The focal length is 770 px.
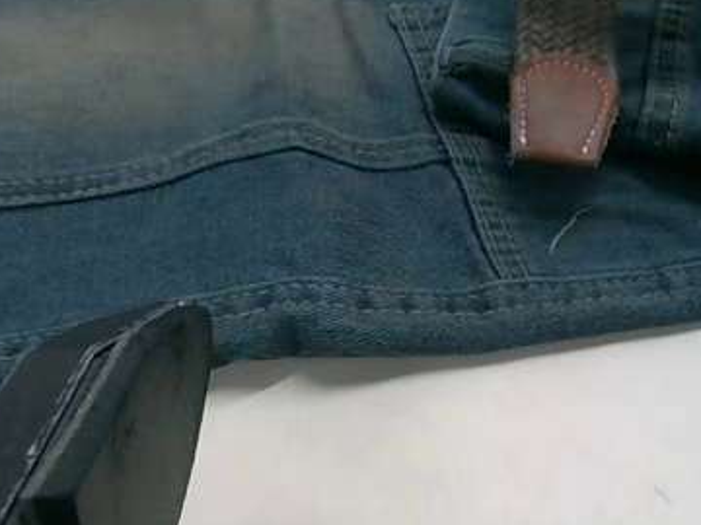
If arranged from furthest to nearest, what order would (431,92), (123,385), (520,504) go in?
(431,92), (520,504), (123,385)

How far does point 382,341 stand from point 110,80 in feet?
0.460

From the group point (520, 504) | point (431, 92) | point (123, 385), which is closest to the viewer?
point (123, 385)

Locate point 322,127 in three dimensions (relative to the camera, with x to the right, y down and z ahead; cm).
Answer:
(-0.8, -4.2, 24.7)

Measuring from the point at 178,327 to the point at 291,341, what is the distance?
0.111 metres

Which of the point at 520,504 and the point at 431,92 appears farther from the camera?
the point at 431,92

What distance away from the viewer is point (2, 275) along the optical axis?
0.219 m

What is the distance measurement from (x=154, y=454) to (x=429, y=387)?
0.133m

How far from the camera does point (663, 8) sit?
24.4cm

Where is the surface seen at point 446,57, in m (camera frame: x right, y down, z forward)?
(0.030, -0.063, 0.242)

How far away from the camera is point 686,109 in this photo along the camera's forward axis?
22.4cm

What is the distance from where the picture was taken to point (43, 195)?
0.237 m

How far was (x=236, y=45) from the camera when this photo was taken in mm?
277

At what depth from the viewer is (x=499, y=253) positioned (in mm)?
216

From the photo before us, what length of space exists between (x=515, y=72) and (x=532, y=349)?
3.19 inches

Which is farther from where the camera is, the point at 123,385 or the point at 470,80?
the point at 470,80

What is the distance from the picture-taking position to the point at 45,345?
0.256 feet

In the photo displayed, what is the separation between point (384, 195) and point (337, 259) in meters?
0.028

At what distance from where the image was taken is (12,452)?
2.52 inches

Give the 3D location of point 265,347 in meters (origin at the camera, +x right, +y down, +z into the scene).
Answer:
(-0.021, 0.022, 0.198)

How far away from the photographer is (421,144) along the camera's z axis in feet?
0.790

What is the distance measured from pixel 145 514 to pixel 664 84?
21.1 centimetres
